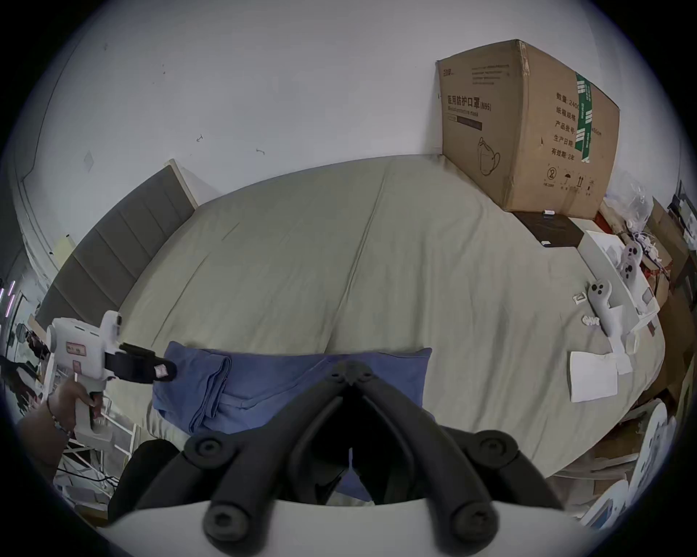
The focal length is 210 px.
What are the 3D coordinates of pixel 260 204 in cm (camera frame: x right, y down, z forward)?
(-34.5, -29.2, 73.2)

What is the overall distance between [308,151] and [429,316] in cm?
97.3

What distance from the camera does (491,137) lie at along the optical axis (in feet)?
1.376

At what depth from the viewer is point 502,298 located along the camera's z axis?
28.7 cm

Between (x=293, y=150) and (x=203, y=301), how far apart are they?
2.785ft

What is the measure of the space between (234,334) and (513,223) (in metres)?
0.690

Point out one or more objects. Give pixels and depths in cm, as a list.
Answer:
- shirt [293, 381]: 25.7 cm

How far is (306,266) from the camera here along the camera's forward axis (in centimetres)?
42.3

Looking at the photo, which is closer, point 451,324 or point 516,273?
point 451,324

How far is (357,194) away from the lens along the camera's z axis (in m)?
0.612

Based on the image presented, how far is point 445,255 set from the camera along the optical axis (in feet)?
1.235

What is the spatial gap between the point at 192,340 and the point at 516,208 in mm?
888

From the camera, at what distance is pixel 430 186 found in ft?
1.945

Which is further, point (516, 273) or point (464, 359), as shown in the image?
point (516, 273)

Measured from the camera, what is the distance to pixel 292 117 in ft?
2.484

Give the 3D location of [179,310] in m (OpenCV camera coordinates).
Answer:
(-0.433, 0.083, 0.411)

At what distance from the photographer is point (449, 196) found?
1.761 feet

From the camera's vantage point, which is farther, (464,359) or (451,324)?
(451,324)
